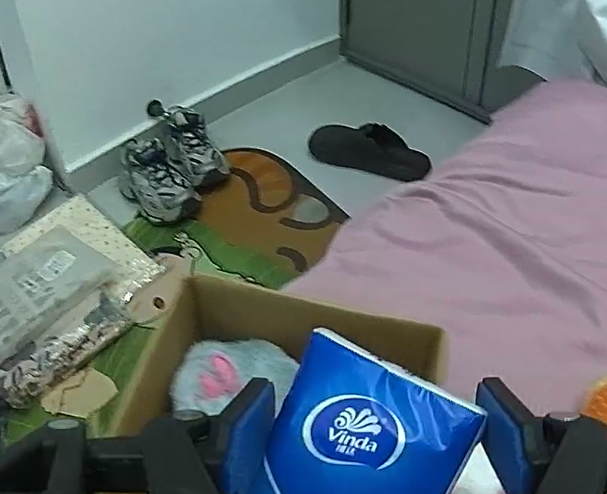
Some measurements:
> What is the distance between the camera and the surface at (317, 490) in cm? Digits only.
12.2
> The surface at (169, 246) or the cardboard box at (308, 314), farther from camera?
surface at (169, 246)
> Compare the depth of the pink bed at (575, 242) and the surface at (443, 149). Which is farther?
surface at (443, 149)
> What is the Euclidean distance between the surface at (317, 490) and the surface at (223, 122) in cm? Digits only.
138.1
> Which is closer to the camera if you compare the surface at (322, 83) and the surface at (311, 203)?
surface at (311, 203)
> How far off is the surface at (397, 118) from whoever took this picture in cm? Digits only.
141.1
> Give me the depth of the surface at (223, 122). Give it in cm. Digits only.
143.4
